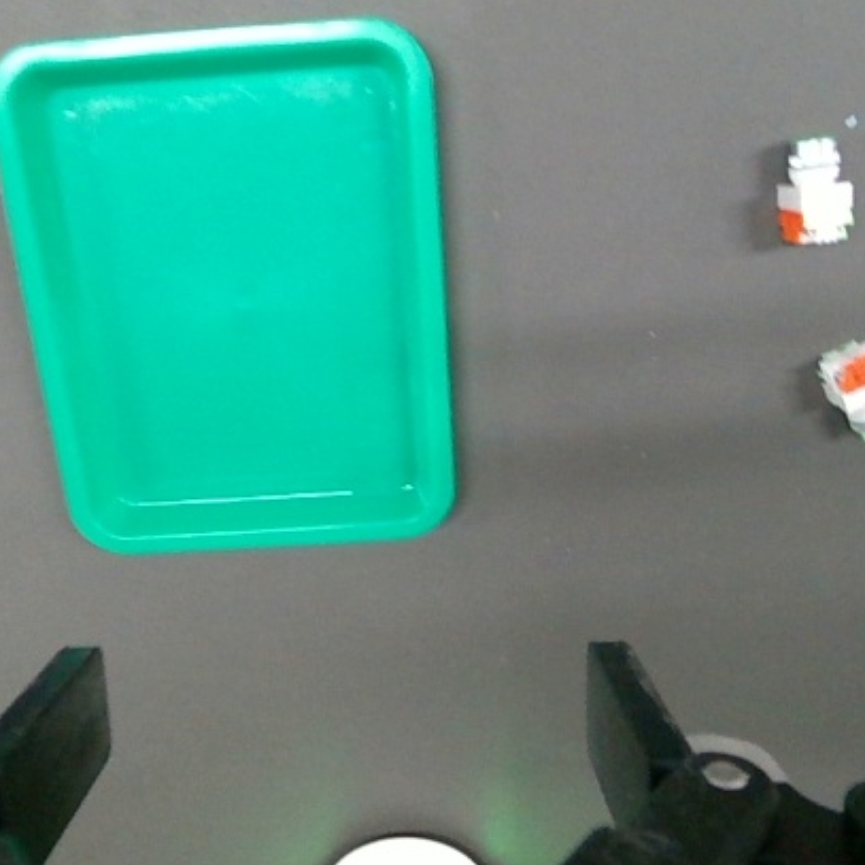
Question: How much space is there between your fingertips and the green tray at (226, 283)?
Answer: 414 mm.

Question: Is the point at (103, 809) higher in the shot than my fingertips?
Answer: No.

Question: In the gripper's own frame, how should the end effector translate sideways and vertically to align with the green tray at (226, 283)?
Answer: Left by 106 mm / up by 97 mm.

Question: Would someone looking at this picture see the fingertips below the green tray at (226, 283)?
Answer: Yes.

